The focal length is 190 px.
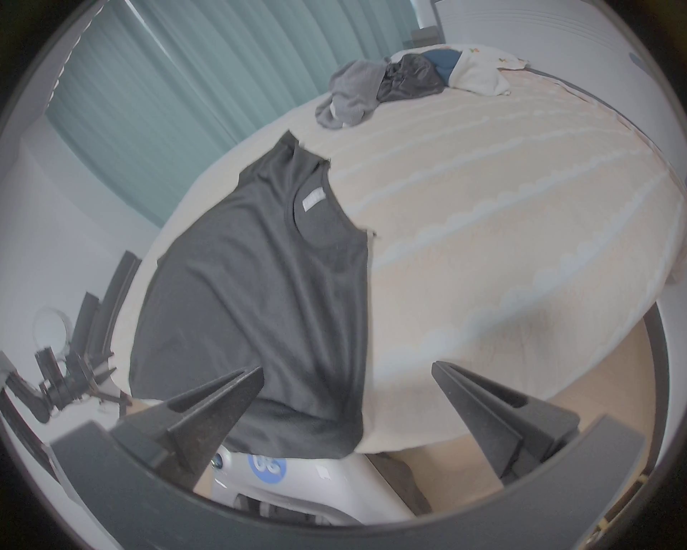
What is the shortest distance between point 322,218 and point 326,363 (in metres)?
0.146

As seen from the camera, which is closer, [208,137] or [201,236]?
[201,236]

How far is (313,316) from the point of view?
139mm

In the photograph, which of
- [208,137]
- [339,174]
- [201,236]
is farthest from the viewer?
[208,137]

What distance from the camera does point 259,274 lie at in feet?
0.615

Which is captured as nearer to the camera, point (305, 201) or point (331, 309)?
point (331, 309)

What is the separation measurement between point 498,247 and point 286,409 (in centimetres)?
19.3

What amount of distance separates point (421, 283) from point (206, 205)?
1.936ft

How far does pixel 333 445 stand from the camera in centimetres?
9.2

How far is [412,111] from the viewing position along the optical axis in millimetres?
270

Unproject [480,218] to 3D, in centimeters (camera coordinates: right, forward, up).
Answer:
(11.3, 12.7, 4.7)

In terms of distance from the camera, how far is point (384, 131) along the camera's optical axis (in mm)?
255

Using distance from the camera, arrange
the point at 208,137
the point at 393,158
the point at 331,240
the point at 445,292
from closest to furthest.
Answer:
the point at 445,292 → the point at 331,240 → the point at 393,158 → the point at 208,137

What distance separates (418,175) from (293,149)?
279 millimetres

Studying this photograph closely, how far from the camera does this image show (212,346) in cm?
16.5

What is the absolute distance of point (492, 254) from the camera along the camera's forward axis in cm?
11.1

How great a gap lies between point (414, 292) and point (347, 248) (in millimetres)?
68

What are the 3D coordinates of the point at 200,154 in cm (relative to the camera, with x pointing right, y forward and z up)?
(-125.9, 119.6, 107.3)

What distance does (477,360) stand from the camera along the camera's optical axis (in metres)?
0.089

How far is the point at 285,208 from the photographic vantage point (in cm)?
23.2

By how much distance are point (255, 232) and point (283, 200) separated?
6.0 centimetres

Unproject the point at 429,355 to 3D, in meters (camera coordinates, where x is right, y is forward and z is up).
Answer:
(0.053, 0.101, -0.048)

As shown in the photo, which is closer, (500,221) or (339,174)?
(500,221)
